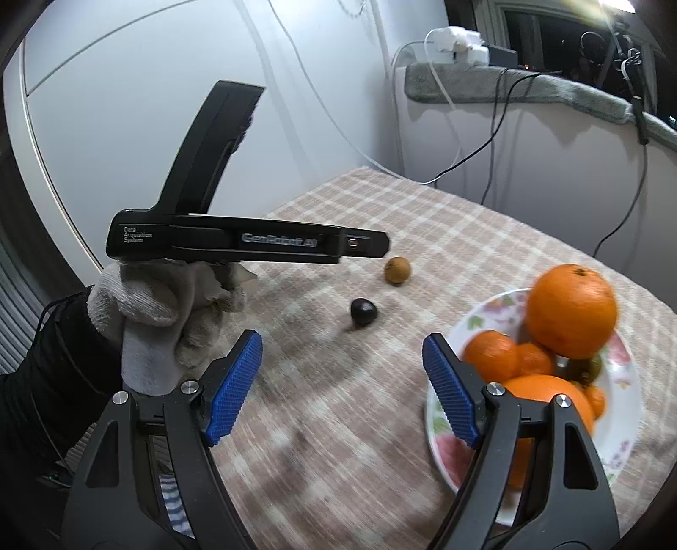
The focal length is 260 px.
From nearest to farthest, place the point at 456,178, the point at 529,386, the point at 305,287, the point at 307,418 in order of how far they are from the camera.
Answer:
the point at 529,386, the point at 307,418, the point at 305,287, the point at 456,178

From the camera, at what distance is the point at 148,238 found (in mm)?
98

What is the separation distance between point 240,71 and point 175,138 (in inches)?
5.29

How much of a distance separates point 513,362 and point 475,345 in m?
0.027

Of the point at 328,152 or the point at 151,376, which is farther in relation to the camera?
the point at 328,152

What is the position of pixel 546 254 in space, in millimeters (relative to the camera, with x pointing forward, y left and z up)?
(231, -237, 16)

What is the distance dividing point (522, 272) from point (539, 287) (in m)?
0.110

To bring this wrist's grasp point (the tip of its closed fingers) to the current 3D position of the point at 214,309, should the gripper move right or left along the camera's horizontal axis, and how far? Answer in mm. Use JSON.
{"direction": "left", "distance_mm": 79}

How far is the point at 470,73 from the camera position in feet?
1.016

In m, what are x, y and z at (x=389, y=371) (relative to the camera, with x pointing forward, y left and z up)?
(0.185, -0.037, -0.079)

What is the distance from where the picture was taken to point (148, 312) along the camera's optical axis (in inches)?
4.03

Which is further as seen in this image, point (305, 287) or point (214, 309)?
point (305, 287)

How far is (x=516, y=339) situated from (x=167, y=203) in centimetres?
24.4

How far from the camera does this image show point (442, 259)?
0.263m

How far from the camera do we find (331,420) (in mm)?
164

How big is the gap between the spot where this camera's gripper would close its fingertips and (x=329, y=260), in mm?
41

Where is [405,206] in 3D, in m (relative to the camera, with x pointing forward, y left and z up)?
(0.350, -0.091, 0.085)

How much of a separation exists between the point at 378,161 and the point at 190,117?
1.283 ft

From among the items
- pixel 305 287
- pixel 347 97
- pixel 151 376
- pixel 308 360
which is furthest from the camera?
pixel 347 97

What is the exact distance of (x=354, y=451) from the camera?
143 mm

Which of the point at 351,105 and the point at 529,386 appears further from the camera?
the point at 351,105

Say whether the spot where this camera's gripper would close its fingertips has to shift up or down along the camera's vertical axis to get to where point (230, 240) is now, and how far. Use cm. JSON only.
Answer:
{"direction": "up", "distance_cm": 4.9}

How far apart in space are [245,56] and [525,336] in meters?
0.476

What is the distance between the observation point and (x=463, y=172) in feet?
1.521

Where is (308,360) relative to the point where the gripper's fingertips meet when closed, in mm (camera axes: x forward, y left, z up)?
(78, 27, -40)

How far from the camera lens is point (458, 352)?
0.512ft

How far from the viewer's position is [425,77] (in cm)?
37.7
